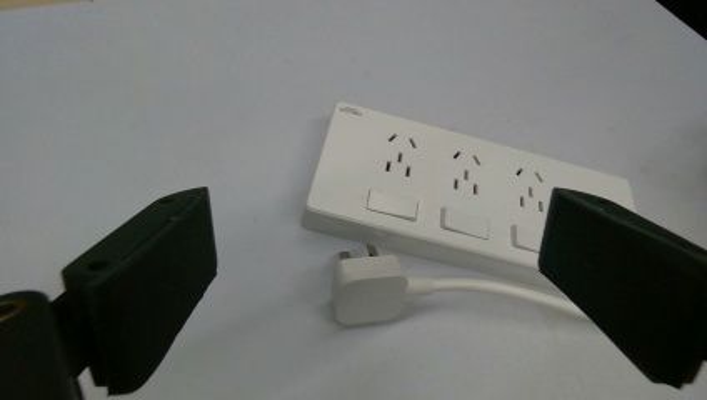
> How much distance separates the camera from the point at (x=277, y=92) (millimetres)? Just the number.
271
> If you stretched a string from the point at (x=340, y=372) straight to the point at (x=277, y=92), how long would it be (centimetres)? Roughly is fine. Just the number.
20
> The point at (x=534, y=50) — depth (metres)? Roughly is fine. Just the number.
0.35
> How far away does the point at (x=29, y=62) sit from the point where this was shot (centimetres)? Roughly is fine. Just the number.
25
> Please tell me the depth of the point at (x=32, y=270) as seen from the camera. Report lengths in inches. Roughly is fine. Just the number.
7
